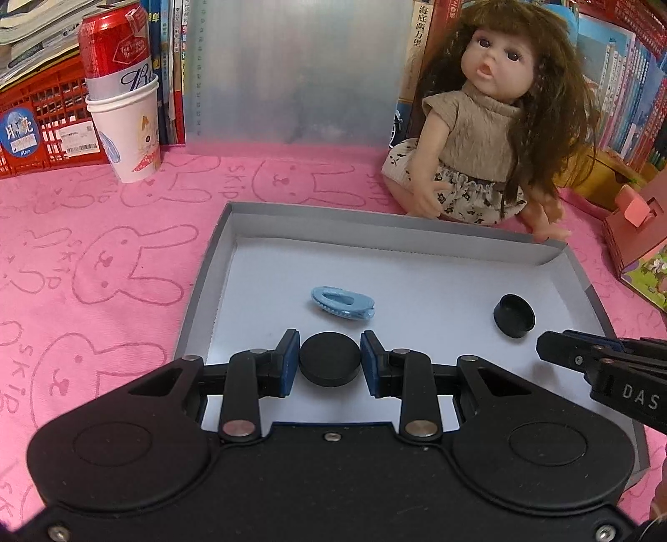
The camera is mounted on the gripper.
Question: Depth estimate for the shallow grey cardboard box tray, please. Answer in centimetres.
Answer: 17.1 centimeters

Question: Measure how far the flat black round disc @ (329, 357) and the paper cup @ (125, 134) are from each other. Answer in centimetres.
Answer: 26.2 centimeters

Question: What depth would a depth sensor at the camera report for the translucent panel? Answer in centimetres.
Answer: 27.6 centimeters

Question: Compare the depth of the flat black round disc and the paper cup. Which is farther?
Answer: the paper cup

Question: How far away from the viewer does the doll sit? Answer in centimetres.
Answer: 24.2 centimeters

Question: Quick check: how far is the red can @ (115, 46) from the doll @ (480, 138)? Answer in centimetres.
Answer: 32.5 centimeters

